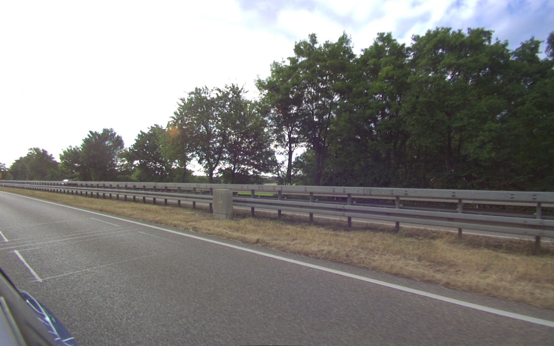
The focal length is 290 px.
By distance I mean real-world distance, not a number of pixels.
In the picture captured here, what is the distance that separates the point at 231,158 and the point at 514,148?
24.7 m

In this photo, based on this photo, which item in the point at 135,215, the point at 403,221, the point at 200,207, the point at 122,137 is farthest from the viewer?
the point at 122,137

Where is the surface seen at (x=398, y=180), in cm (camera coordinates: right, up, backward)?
(943, -62, -2162)

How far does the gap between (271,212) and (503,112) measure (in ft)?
41.7

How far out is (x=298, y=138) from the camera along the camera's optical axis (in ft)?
76.2

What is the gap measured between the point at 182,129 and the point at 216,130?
3480 millimetres

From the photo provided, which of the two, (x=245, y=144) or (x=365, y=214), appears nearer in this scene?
(x=365, y=214)

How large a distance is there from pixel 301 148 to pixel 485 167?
46.8ft

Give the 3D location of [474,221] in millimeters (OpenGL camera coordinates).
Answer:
(4139, -983, -5902)

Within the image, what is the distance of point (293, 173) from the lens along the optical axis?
87.8 feet

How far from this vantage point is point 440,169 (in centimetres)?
1797

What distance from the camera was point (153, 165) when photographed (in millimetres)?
43835

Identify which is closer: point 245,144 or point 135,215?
point 135,215

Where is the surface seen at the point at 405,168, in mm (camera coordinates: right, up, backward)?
(9995, 228, -21727)

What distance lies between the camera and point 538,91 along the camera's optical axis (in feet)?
45.7

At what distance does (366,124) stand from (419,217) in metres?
14.7

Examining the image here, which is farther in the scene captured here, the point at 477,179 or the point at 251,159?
the point at 251,159

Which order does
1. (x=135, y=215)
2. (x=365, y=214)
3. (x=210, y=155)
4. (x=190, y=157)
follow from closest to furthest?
1. (x=365, y=214)
2. (x=135, y=215)
3. (x=210, y=155)
4. (x=190, y=157)

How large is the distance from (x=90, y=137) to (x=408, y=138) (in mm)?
56665

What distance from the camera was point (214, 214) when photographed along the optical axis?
10.8 meters

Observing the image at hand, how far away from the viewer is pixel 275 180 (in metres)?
27.7

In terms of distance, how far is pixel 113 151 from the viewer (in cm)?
5406

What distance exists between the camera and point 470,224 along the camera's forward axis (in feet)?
19.4
